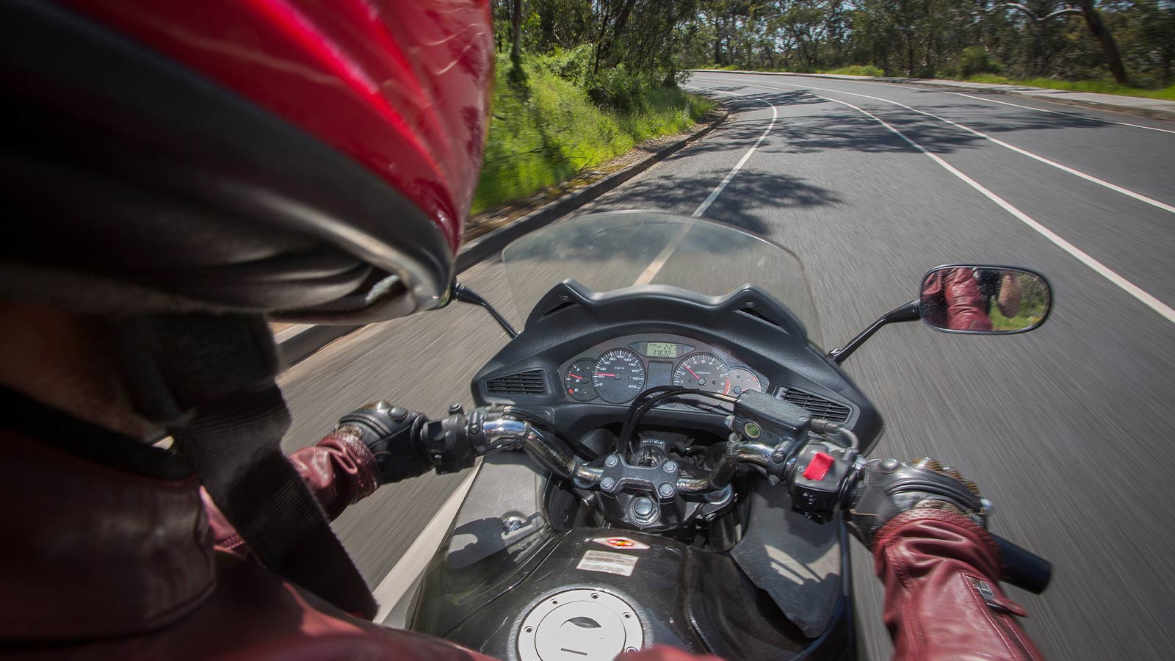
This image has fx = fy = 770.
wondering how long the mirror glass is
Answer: 17.1cm
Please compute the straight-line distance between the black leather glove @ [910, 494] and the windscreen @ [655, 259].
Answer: 48.9cm
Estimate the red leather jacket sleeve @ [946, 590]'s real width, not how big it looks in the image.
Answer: 14.9cm
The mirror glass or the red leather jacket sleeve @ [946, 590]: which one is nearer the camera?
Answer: the red leather jacket sleeve
